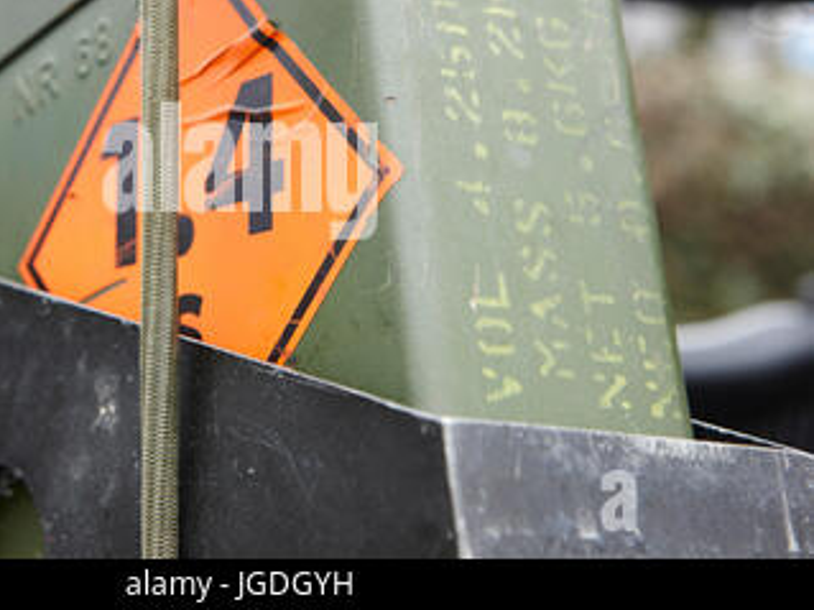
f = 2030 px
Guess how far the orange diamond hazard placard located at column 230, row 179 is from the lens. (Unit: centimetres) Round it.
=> 48 centimetres
